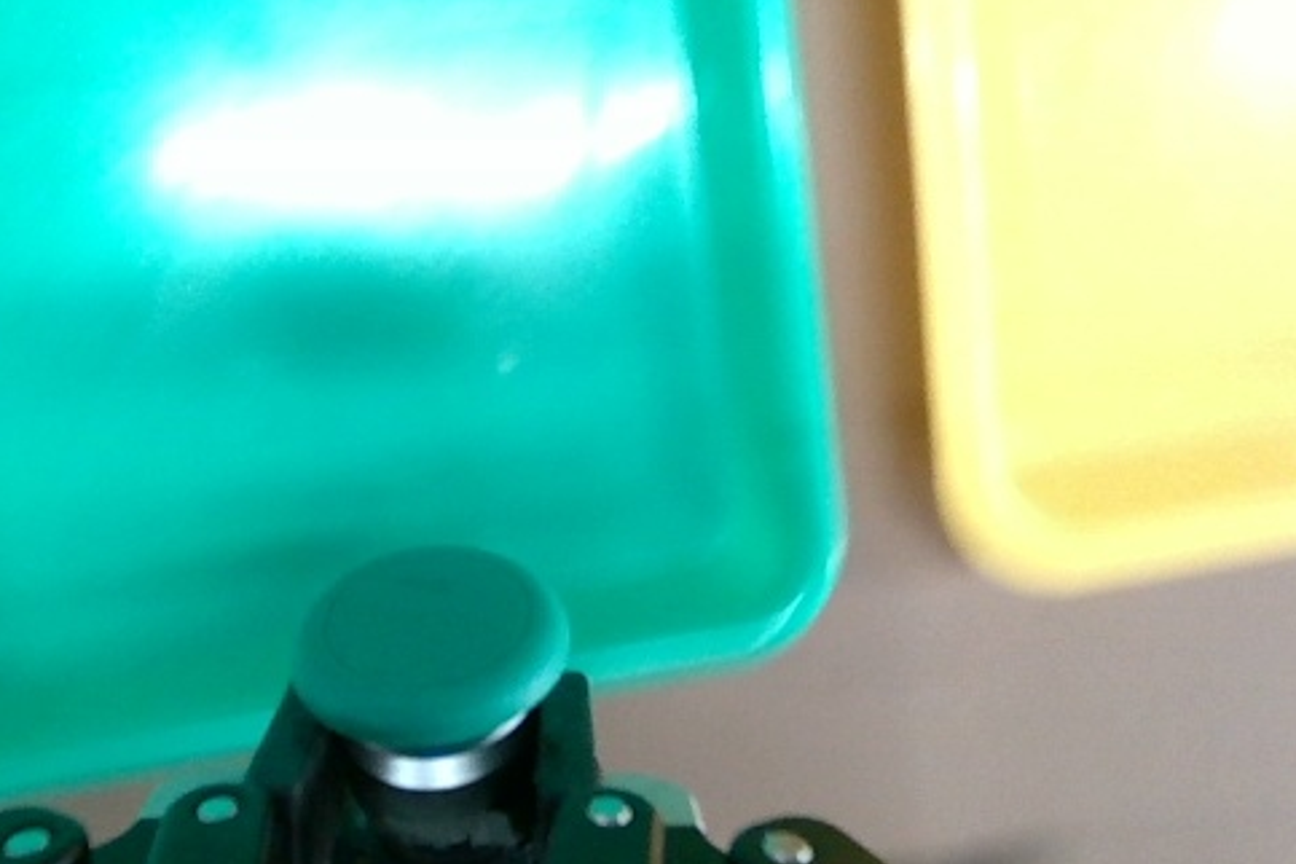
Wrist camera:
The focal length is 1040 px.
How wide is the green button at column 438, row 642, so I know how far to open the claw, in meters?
0.036 meters.
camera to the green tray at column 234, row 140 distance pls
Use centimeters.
25.6 centimeters.
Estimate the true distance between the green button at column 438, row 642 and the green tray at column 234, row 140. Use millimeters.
160 millimeters.
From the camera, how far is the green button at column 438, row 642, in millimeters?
138 millimeters.
